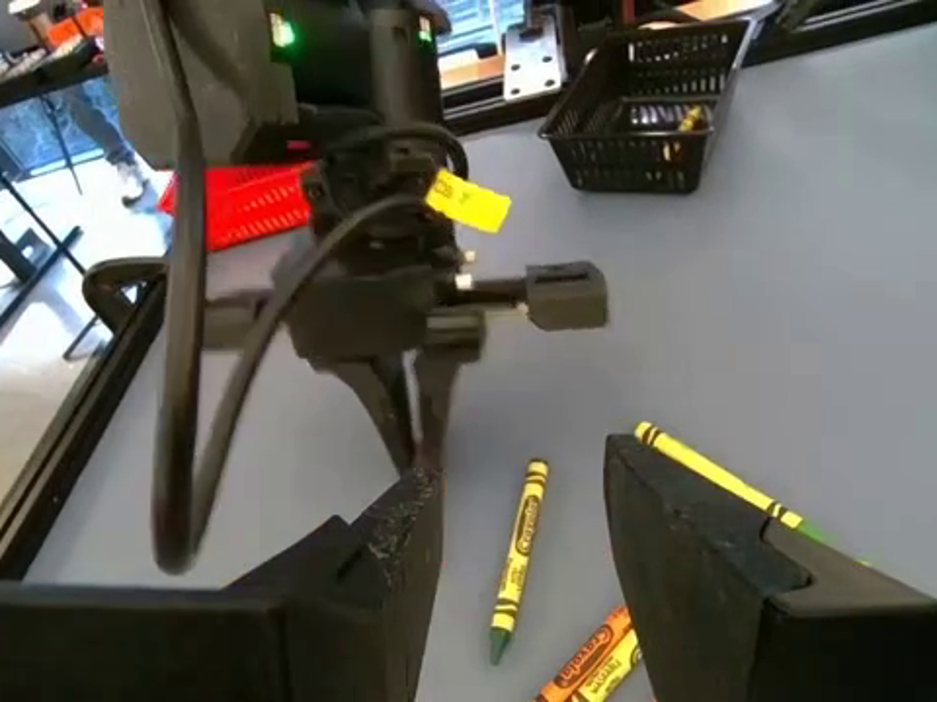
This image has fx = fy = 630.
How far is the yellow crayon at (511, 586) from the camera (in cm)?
26.8
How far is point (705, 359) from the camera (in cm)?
31.8
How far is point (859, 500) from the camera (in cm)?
24.8
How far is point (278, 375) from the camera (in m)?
0.40
